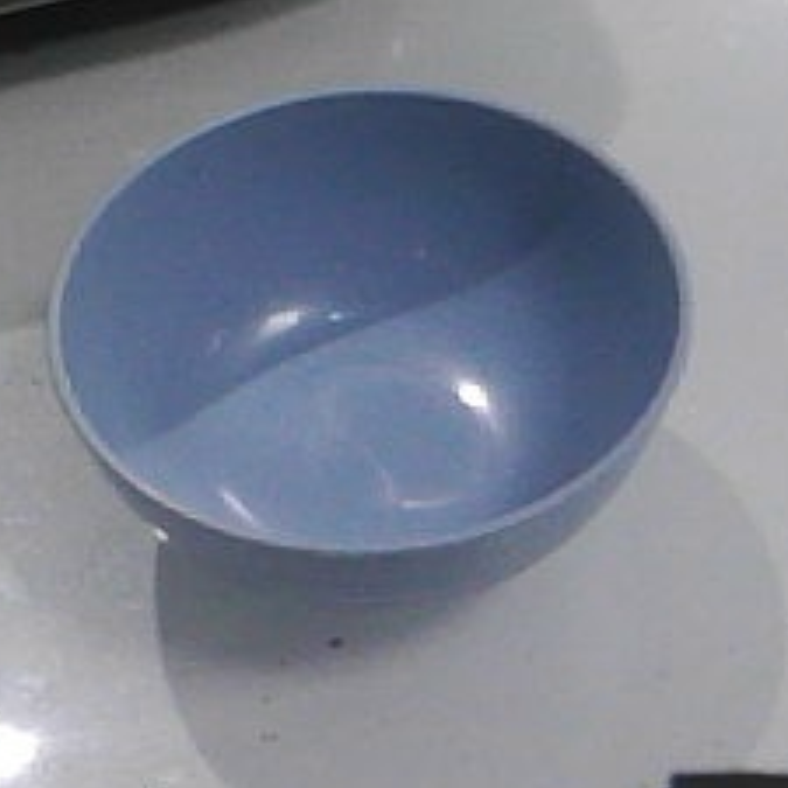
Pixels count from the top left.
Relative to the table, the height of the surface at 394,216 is 29 mm.
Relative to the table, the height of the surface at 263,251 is 26 mm.
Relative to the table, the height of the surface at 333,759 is 0 mm.
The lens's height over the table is 320 mm.
